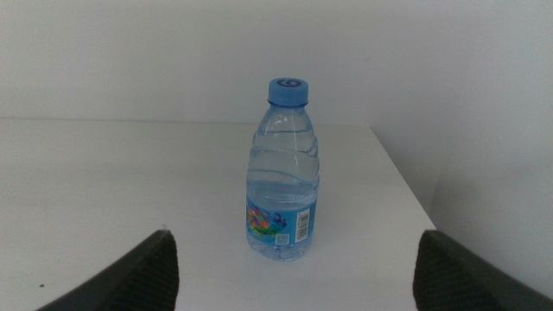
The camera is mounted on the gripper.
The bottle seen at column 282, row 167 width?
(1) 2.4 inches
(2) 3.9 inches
(1)
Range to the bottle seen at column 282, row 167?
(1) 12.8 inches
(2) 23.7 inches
(1)
